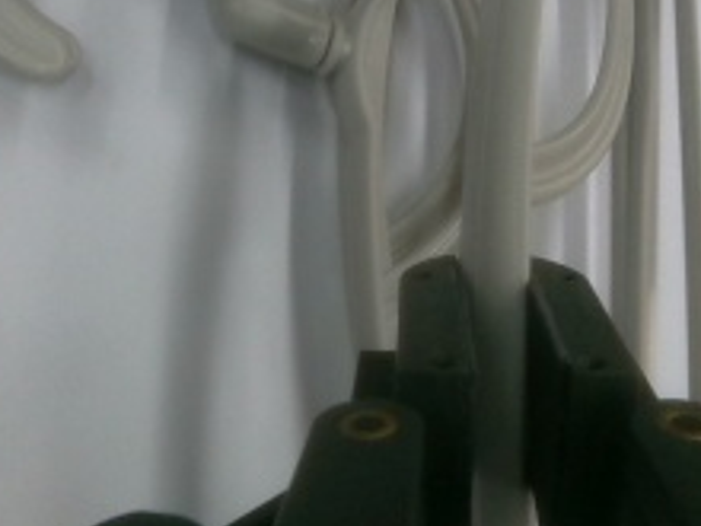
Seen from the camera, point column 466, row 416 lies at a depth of 0.076 metres.
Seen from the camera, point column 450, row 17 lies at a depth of 0.207 metres.
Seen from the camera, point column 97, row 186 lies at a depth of 0.152 metres.
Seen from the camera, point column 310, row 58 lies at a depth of 0.171 metres.
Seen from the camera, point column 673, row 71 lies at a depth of 0.261 metres.
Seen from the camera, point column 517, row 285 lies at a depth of 0.095 metres.
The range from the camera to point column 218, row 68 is 0.169 metres.
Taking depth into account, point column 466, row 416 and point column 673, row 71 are 0.236 metres apart.
